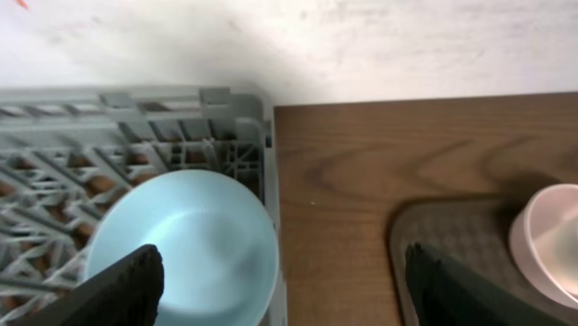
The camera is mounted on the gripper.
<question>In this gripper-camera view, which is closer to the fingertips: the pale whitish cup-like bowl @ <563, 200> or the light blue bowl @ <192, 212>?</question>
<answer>light blue bowl</answer>
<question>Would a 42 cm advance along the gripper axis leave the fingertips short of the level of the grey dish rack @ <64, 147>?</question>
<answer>nope</answer>
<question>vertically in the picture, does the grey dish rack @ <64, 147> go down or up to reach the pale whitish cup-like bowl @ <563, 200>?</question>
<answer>down</answer>
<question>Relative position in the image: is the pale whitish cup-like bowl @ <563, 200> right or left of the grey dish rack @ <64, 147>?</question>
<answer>right</answer>
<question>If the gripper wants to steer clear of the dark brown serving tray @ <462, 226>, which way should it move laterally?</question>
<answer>left</answer>
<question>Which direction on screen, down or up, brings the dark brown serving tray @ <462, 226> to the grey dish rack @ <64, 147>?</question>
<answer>up</answer>
